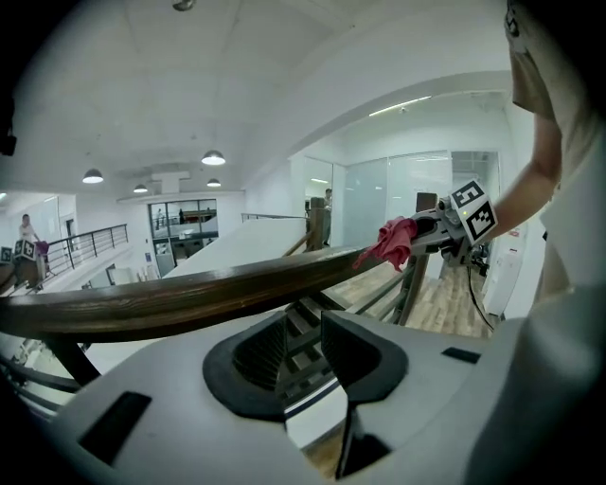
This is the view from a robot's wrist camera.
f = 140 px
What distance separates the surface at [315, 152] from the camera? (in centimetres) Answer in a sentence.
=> Looking through the camera, the surface at [315, 152] is about 317.0 centimetres away.
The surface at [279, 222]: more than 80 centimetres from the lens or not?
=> yep
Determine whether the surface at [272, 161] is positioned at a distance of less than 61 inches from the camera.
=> nope
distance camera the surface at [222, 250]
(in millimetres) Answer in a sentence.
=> The camera sees the surface at [222, 250] at a depth of 1546 millimetres.
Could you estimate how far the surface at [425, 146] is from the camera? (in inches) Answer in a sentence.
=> The z-distance from the camera to the surface at [425, 146] is 79.1 inches.
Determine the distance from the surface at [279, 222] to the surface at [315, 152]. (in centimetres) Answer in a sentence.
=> Going straight from the surface at [279, 222] to the surface at [315, 152] covers 240.5 centimetres.
